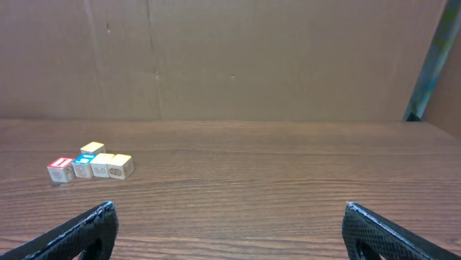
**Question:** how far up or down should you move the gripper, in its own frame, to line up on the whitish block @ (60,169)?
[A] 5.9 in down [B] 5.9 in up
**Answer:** A

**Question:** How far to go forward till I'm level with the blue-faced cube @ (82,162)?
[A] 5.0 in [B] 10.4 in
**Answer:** B

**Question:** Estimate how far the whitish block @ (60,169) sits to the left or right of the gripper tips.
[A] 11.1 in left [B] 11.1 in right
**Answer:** A

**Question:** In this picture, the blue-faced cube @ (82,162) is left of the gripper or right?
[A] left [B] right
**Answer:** A

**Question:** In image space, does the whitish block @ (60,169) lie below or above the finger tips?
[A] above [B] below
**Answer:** A

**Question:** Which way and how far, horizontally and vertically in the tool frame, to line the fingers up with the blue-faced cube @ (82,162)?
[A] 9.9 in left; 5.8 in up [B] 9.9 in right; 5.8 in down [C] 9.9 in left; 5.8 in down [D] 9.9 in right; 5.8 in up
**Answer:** C

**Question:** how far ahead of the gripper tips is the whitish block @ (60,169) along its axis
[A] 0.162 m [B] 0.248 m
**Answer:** B

